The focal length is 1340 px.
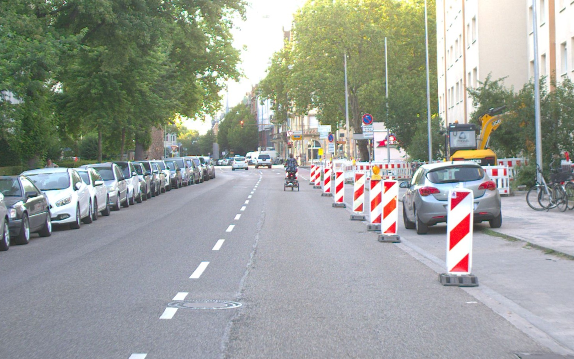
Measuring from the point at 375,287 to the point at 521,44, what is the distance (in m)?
55.4

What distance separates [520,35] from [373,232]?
43427 mm

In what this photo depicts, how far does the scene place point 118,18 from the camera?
5290 cm

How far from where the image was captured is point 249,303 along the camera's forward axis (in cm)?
1447

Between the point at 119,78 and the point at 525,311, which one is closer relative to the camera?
the point at 525,311

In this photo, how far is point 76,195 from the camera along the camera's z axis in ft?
102

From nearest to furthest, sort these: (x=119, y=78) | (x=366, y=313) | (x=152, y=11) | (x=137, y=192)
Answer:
1. (x=366, y=313)
2. (x=137, y=192)
3. (x=152, y=11)
4. (x=119, y=78)

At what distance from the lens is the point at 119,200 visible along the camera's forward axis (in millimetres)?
38511

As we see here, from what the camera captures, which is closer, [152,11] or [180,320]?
[180,320]

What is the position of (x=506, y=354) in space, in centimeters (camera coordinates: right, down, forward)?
(177, 140, 1079)

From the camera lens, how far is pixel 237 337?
11575 millimetres

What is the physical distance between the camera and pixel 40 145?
181ft

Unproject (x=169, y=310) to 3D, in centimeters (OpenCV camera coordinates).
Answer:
(-118, 131, 1350)

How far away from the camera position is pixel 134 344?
11.1m

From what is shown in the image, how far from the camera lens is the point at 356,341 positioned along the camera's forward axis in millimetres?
11484

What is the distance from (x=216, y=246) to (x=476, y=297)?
9.35 metres

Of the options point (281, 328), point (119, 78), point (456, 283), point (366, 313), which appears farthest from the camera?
point (119, 78)

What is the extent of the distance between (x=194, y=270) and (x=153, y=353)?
25.6 ft

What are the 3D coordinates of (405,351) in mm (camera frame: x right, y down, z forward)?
(972, 1398, 10967)

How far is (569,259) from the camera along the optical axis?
20114mm

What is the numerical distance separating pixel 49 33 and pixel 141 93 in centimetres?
2456

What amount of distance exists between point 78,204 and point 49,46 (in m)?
17.1
